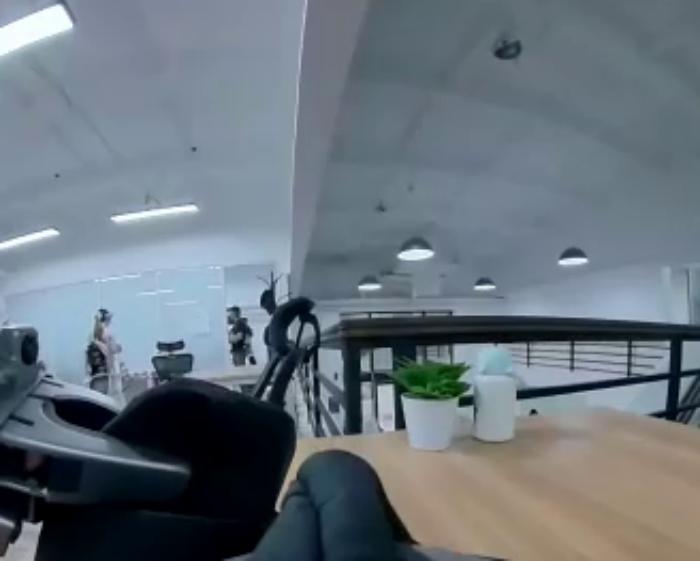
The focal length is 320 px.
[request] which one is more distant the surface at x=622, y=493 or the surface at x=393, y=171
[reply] surface at x=393, y=171
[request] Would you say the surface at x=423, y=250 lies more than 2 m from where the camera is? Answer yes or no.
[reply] yes
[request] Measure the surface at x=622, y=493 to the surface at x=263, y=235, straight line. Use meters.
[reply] 5.79
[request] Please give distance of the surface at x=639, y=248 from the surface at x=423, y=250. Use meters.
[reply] 4.22
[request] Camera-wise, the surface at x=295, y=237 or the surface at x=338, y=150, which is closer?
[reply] surface at x=295, y=237
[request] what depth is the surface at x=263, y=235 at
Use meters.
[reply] 5.67
